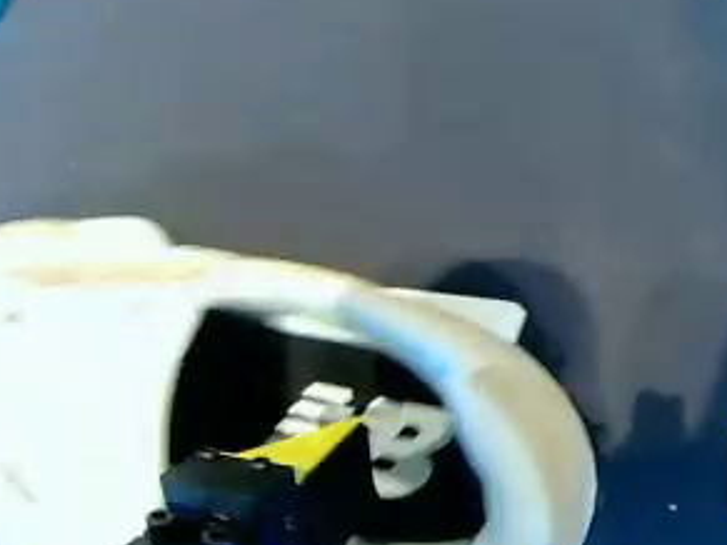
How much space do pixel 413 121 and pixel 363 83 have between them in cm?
2.7

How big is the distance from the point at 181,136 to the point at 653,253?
0.20m

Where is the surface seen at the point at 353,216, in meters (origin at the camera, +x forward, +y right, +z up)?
(0.199, -0.004, 0.021)

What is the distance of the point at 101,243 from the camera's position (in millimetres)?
206

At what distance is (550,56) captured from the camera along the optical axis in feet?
0.64

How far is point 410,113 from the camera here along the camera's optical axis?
20.0cm

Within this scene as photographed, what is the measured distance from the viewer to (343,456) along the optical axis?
0.11 meters

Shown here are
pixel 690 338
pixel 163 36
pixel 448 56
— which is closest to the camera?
pixel 690 338

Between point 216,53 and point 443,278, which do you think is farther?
point 216,53

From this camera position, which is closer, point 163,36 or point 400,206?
point 400,206

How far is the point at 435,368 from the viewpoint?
0.10 m

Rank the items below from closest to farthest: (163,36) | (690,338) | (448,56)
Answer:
(690,338)
(448,56)
(163,36)

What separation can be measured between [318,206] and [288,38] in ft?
0.25

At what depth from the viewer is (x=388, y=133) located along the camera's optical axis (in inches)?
7.90

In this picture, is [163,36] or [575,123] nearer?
[575,123]

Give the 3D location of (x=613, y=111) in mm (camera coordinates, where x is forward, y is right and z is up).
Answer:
(188, 98, 66)

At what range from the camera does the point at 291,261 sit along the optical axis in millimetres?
201

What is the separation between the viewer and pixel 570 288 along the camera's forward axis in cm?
18.3

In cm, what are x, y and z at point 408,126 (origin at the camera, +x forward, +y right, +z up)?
(20.0, 1.6, 5.6)

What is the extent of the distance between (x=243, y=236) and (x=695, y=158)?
18.6 cm

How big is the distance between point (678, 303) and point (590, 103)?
0.09 metres

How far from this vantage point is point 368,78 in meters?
0.20

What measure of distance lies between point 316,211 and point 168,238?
6.6 centimetres
